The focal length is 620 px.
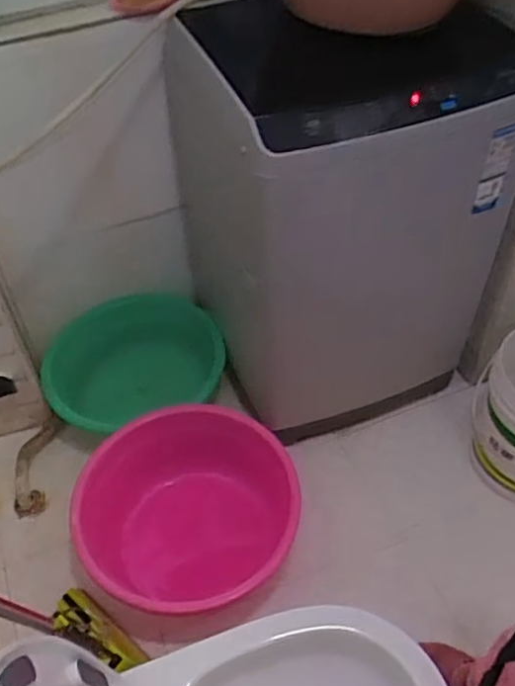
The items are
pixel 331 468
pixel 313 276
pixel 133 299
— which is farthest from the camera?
pixel 133 299

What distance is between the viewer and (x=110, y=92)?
4.230 feet

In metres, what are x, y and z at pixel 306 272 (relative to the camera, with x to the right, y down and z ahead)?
(0.099, -0.142, 1.277)

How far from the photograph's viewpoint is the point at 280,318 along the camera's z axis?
1.350 metres

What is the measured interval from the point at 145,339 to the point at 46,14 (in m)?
0.788

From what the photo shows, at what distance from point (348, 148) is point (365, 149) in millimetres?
36

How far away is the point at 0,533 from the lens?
4.774 ft

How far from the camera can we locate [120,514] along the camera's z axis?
148.5 cm

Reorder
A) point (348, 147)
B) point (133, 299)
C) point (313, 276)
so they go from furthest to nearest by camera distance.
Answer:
point (133, 299) → point (313, 276) → point (348, 147)

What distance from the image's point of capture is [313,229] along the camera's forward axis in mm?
1196

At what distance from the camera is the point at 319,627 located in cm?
96.4

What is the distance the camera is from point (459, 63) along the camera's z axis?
1180 mm

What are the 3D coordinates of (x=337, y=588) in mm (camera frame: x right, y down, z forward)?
(186, 573, 1440)

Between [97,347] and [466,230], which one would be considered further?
[97,347]

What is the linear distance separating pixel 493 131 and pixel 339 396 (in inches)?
27.49

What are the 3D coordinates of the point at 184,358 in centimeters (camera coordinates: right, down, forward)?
(-20.4, 4.3, 171.7)

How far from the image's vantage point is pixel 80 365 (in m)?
1.578

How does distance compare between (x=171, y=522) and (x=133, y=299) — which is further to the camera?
(x=133, y=299)

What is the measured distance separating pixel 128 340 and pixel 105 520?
0.478 metres

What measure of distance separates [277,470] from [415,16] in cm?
100.2

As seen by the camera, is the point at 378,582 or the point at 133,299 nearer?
the point at 378,582

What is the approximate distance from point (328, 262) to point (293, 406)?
42.3 cm

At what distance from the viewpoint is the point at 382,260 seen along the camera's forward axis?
4.292 feet
